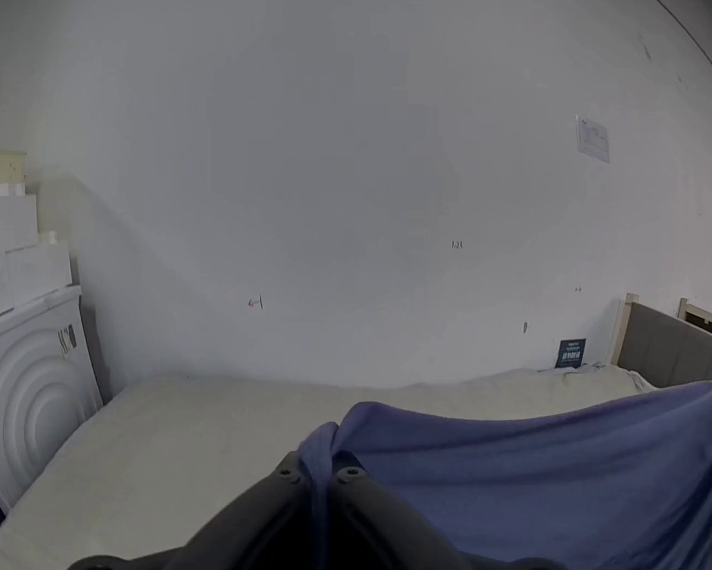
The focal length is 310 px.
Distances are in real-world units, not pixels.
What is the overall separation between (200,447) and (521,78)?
1.54 metres

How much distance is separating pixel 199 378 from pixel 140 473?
454mm

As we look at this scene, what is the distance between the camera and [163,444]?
57.1cm

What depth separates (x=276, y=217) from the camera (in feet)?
2.93

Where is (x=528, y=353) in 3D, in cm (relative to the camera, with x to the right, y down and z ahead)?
(69.5, 25.4, 111.7)

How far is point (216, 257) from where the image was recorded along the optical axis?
2.916 ft

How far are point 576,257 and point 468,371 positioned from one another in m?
0.65

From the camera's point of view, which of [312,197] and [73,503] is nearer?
[73,503]

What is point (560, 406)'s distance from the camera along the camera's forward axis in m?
0.82

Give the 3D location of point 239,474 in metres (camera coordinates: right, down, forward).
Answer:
(-0.234, 0.390, 0.532)

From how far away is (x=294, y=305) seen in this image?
949mm

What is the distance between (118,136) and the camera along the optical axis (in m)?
0.76

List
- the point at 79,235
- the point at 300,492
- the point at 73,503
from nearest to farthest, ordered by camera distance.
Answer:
the point at 300,492
the point at 73,503
the point at 79,235

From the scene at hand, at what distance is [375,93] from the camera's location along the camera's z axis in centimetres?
86.0

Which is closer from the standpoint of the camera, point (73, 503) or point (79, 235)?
point (73, 503)

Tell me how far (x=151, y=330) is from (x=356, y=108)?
975mm

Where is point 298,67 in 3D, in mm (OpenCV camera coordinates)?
(-154, -674, 808)

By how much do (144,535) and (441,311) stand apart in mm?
1005

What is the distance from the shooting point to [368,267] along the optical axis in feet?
3.15

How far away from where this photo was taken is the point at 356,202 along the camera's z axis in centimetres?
91.8

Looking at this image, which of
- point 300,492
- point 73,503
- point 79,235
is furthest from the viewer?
point 79,235

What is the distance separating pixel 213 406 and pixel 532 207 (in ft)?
4.04

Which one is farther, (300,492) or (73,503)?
(73,503)
